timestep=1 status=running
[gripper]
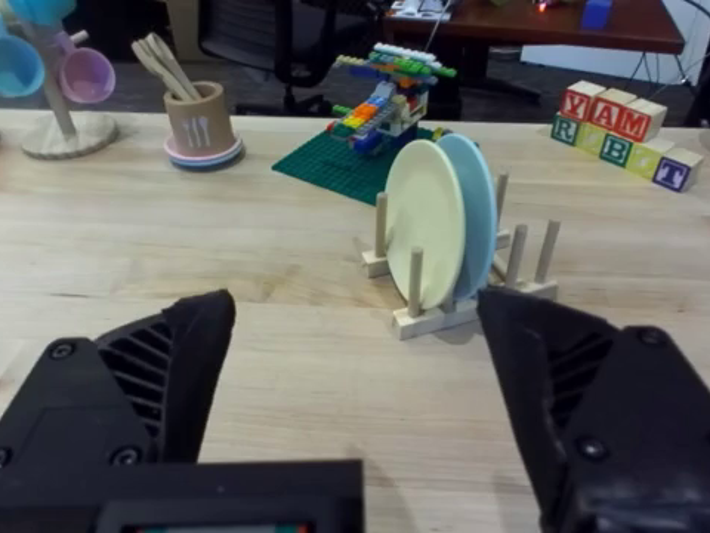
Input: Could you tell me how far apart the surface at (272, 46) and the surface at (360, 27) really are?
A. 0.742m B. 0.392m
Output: B
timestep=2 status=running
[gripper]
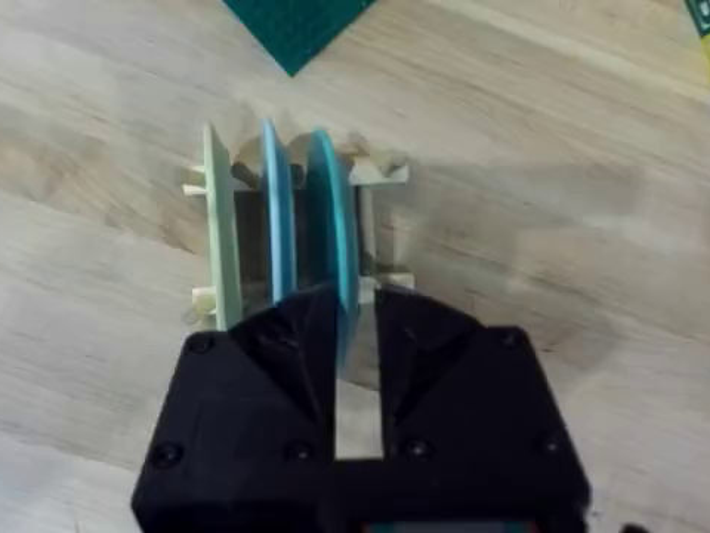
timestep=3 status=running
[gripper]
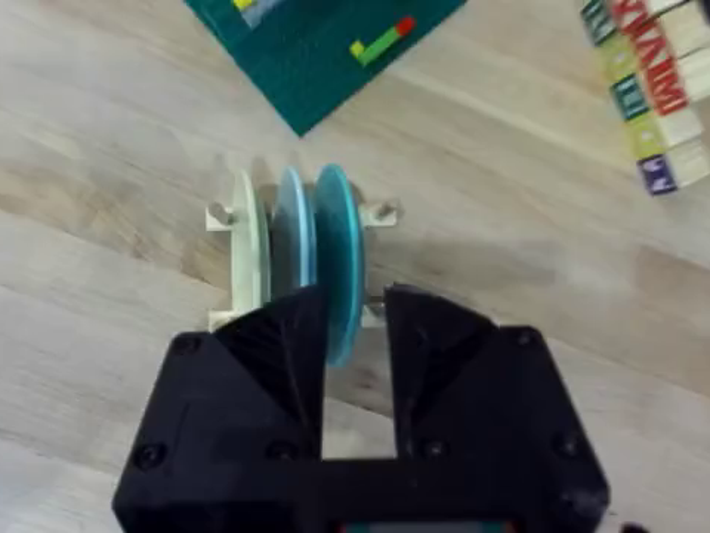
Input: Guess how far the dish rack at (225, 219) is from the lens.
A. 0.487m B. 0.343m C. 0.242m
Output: B
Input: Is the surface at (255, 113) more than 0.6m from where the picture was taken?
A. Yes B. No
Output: B
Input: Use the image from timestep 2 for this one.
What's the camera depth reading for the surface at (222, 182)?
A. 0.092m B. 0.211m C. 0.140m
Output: B
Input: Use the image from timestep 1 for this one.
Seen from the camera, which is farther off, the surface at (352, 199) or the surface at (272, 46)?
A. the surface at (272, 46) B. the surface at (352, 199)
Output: A
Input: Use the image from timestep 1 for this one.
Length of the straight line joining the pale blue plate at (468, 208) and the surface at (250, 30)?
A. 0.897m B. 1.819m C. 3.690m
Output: B
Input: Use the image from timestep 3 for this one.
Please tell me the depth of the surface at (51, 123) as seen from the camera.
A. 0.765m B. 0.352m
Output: B
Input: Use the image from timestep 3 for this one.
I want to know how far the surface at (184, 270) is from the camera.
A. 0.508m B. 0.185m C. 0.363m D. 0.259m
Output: C
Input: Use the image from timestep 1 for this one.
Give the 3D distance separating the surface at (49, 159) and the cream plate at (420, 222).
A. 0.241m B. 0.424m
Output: B
